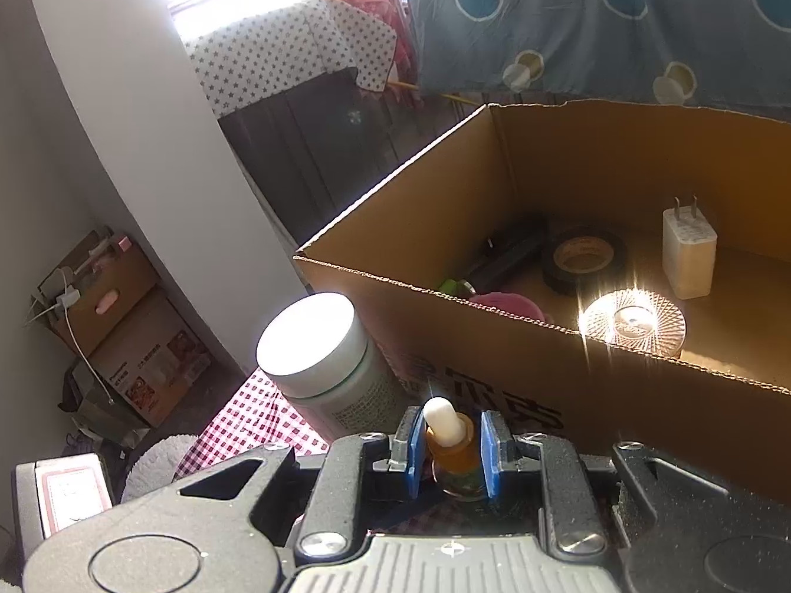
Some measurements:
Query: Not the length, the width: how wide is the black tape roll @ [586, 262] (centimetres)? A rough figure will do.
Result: 6 centimetres or so.
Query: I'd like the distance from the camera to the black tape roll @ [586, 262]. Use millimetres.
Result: It's 309 millimetres away.
